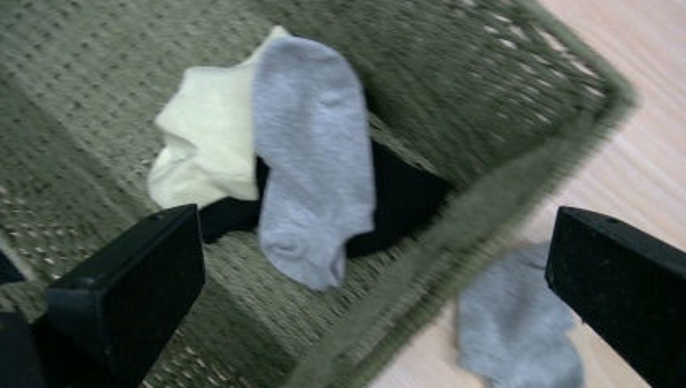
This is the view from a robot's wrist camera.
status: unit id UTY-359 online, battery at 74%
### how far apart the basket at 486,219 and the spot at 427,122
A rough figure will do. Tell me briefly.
Just about 114 millimetres.

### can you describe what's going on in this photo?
a green woven basket sits at an angle with a few socks inside it, in grey, cream and black. another grey piece of fabric lies outside the basket at the lower right. two dark gripper fingers reach in from the left and right edges.

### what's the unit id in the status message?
the unit id is UTY-359.

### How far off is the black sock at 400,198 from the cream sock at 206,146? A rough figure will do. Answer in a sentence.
That's roughly 129 millimetres.

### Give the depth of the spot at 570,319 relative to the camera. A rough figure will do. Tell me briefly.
Depth: 241 millimetres.

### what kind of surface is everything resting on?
a light wood-look surface

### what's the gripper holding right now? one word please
nothing

